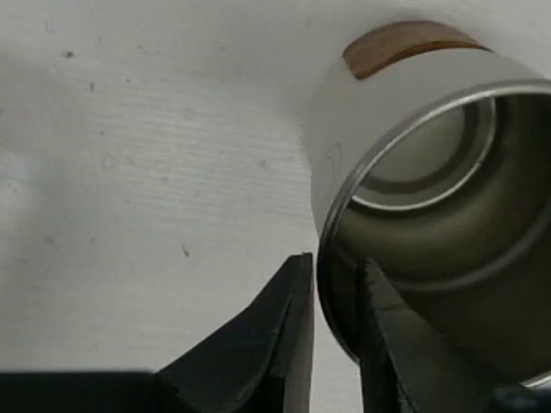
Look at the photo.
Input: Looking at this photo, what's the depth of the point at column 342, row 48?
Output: 19.6cm
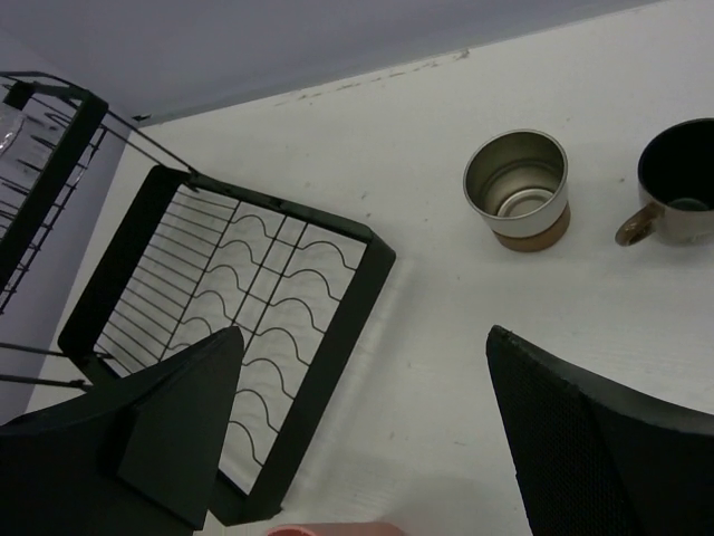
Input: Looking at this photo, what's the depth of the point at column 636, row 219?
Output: 29.3cm
